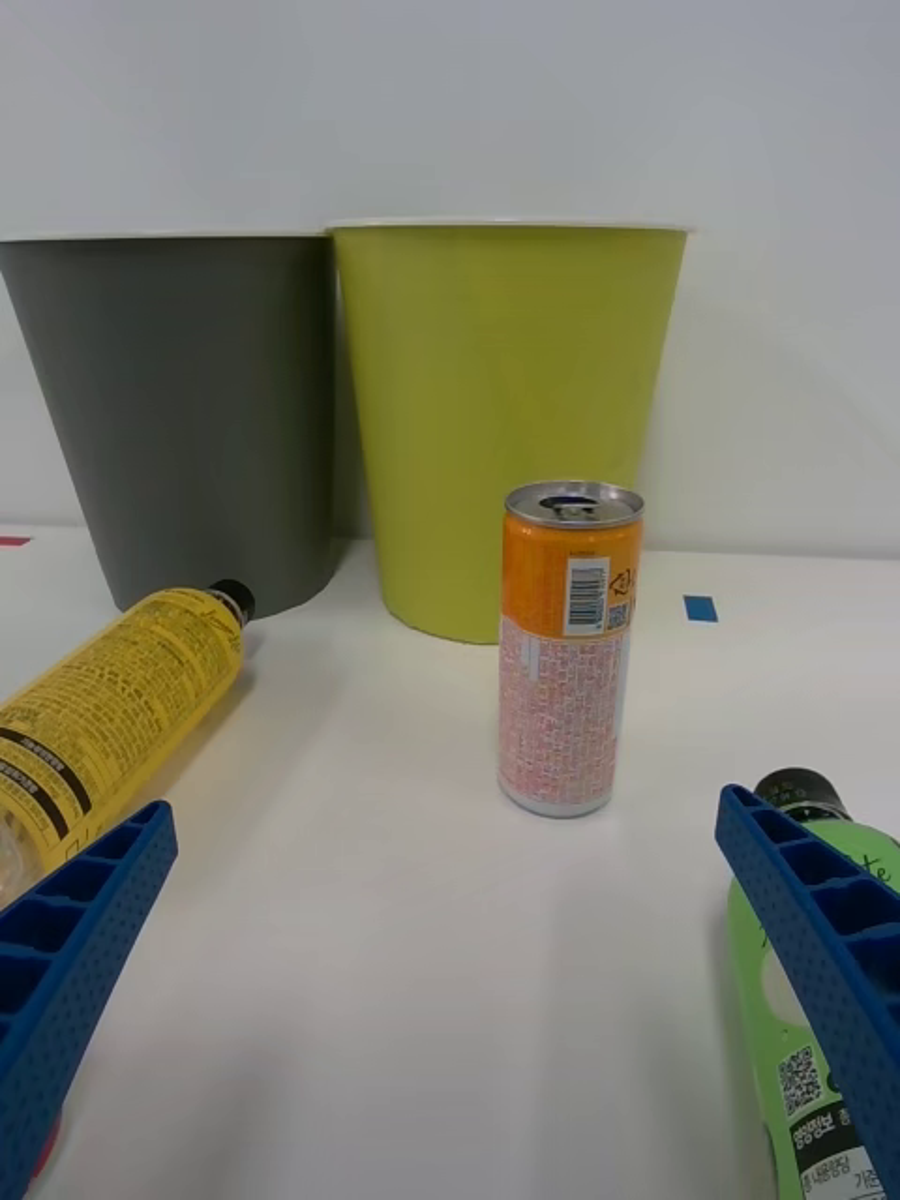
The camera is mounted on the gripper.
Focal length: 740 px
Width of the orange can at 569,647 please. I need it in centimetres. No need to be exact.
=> around 5 centimetres
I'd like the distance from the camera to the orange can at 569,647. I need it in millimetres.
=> around 272 millimetres
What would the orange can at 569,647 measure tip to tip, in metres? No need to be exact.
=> around 0.14 metres
